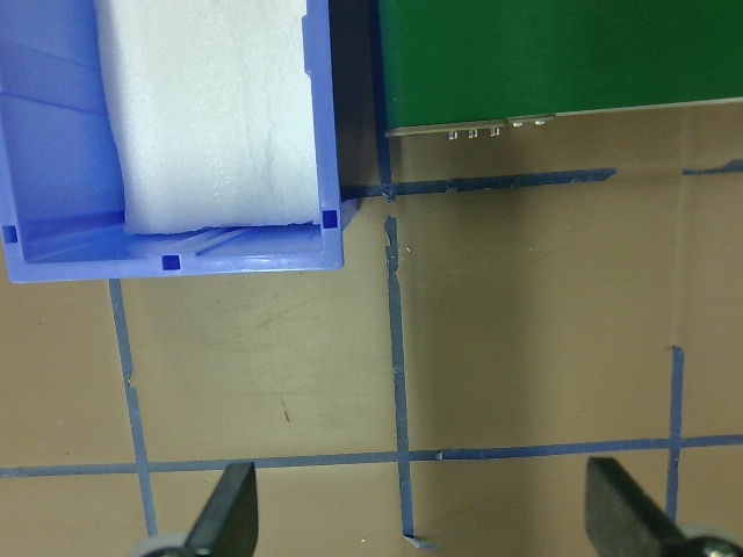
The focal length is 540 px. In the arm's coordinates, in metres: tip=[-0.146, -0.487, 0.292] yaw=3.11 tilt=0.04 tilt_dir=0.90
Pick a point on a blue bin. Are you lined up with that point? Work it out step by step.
Blue bin: at (60, 171)
Going straight down, the gripper lands at: (400, 296)
Offset right in the picture ≈ -0.223 m
Offset up in the picture ≈ 0.105 m
Picture right, in the arm's axes = (cos(yaw), sin(yaw)) = (cos(3.11), sin(3.11)) = (-1.000, 0.032)
Picture up, in the arm's axes = (-sin(yaw), cos(yaw)) = (-0.032, -1.000)
Move = offset right × picture right + offset up × picture up = -0.223 × (-1.000, 0.032) + 0.105 × (-0.032, -1.000) = (0.220, -0.112) m
New position = tip + move = (-0.146, -0.487) + (0.220, -0.112) = (0.074, -0.599) m
Distance to move = √(0.220² + (-0.112)²) = 0.247 m
Lined up (within 0.02 m)? 0.247 ≥ 0.02, so no
